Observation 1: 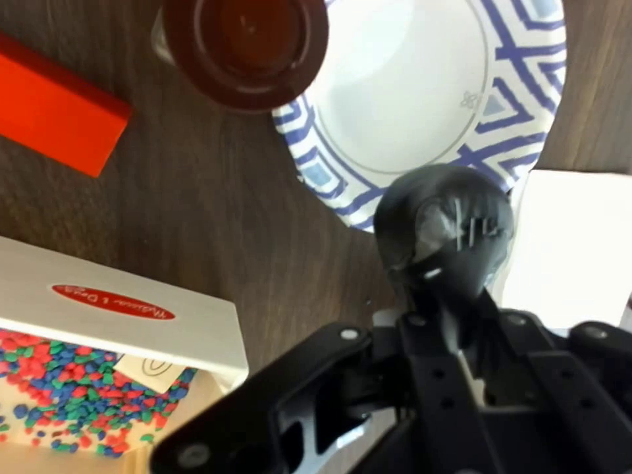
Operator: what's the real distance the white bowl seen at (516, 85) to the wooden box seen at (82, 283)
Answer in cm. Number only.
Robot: 23.7
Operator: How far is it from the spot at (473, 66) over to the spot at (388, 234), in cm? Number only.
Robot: 14.8
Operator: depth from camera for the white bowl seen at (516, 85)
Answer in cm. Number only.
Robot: 24.2
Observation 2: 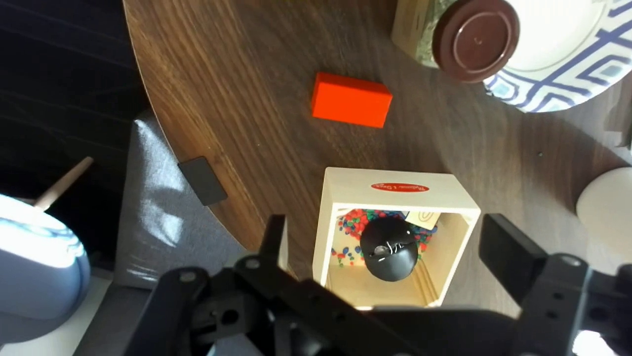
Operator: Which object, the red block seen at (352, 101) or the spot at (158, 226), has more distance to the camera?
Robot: spot at (158, 226)
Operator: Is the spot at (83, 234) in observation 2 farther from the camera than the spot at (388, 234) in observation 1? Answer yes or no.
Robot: yes
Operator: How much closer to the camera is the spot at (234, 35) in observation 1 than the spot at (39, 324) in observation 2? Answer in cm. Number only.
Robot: 112.4
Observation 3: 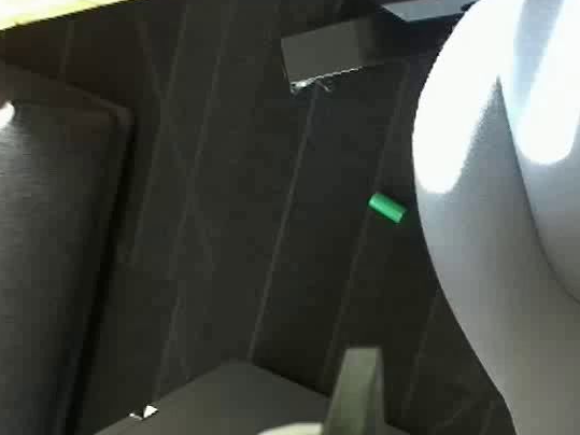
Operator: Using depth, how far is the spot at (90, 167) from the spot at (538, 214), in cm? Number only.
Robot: 79.5
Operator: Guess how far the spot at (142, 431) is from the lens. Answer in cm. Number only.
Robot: 105.8
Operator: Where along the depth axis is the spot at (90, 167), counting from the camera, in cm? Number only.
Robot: 140.5
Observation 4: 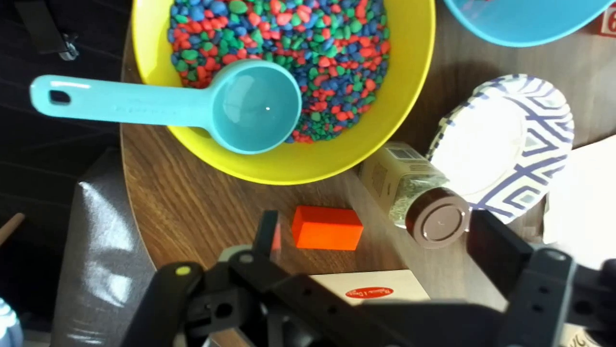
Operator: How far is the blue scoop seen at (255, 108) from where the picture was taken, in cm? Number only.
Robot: 24.3
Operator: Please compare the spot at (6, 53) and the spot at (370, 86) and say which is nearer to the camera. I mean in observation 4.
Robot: spot at (370, 86)
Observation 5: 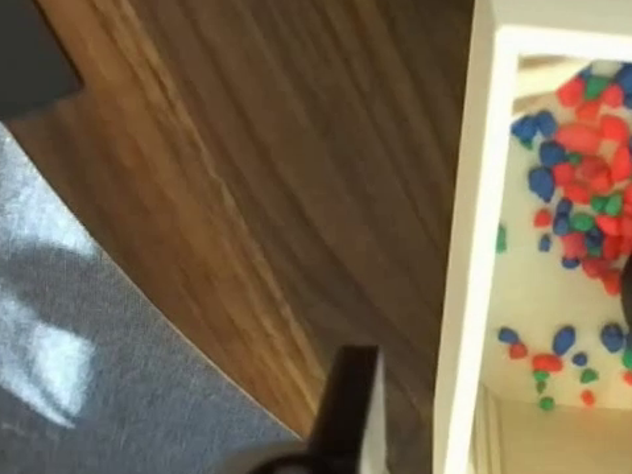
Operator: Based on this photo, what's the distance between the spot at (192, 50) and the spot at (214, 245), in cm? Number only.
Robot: 5.4
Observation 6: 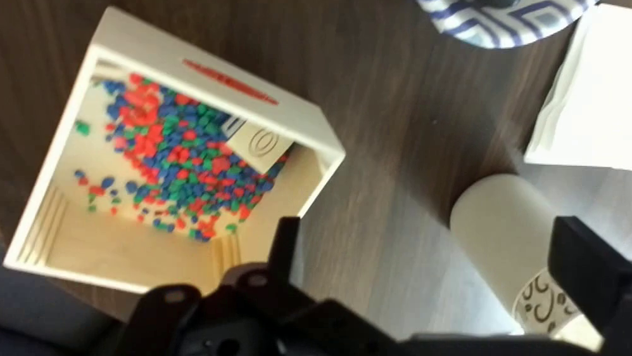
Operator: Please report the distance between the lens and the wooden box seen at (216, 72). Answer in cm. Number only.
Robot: 25.0
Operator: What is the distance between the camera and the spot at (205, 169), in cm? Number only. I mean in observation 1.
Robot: 25.4
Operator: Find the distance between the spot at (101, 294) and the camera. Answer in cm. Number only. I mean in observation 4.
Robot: 105.0
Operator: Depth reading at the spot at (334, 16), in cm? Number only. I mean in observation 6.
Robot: 27.3
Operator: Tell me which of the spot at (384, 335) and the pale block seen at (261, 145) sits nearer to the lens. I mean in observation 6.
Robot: spot at (384, 335)
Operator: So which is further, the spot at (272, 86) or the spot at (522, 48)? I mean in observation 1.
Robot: spot at (522, 48)
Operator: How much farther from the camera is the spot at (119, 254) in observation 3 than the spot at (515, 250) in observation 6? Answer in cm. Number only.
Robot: 124.6
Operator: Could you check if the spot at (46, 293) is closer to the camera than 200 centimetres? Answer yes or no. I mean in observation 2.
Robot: yes
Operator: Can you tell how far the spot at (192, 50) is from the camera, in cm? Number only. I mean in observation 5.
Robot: 23.9
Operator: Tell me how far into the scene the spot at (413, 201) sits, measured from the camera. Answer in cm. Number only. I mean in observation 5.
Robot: 25.3
